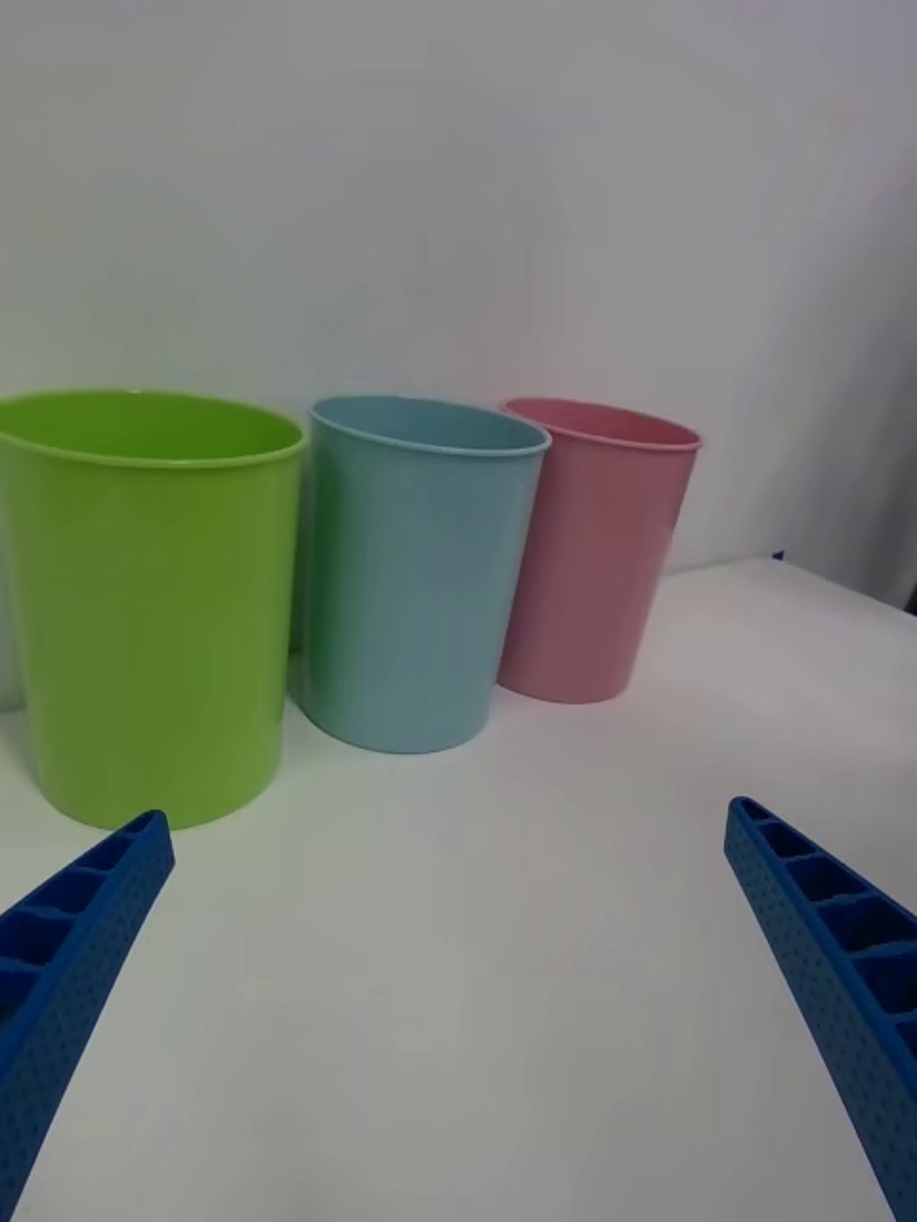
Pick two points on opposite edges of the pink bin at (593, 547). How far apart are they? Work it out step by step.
Actual size: about 26.1 cm
Opposite edges: (598, 701), (600, 405)
Size in pixels = sqrt((600 - 598)^2 + (701 - 405)^2) = 296 px
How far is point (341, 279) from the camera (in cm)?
54.2
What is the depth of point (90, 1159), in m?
0.28
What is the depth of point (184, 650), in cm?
39.6
